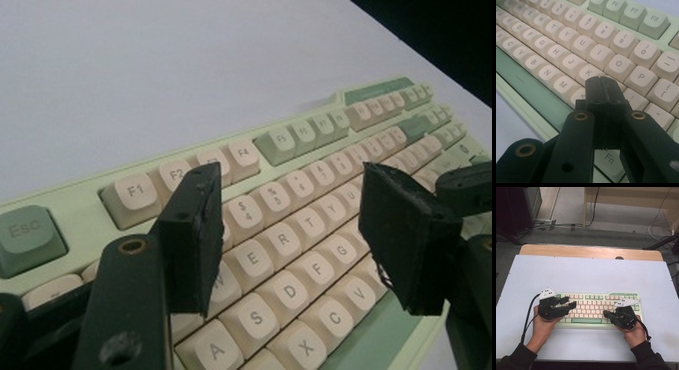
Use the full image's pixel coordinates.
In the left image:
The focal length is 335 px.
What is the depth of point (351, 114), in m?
0.234
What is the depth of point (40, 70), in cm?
20.5
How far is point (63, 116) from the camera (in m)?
0.188
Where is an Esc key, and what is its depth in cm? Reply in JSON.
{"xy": [23, 234], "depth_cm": 10.3}
